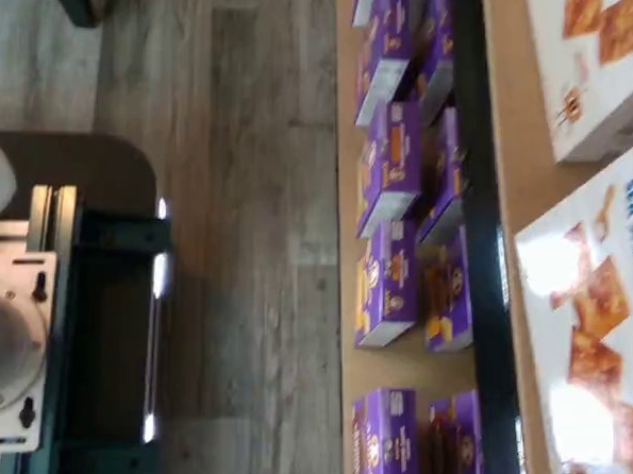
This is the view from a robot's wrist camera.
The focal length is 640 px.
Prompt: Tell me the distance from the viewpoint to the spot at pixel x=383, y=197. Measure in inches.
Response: Approximately 34.4 inches.

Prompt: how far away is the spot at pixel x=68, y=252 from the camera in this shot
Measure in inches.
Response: 26.3 inches.

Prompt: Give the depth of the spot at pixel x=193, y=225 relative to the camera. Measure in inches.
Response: I'd say 43.4 inches.

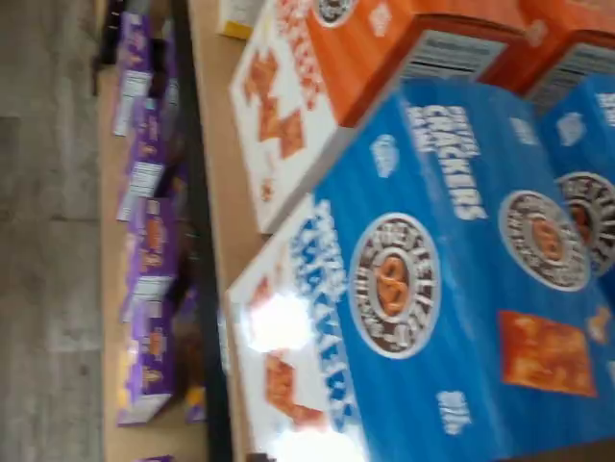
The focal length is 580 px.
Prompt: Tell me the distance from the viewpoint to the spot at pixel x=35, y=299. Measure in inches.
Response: Approximately 41.4 inches.

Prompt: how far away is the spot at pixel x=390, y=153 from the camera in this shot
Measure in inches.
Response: 9.1 inches.

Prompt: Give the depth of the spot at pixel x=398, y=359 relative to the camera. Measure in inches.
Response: I'd say 8.8 inches.

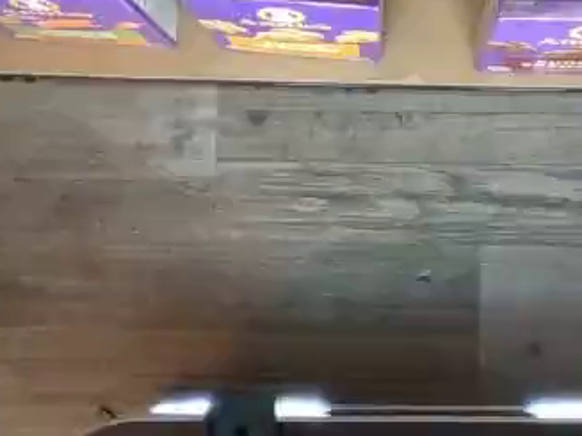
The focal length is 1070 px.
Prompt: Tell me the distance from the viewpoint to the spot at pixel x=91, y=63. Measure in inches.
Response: Approximately 38.0 inches.

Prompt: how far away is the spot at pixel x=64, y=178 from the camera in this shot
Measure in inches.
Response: 40.6 inches.

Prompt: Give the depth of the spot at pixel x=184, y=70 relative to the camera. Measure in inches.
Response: I'd say 37.7 inches.

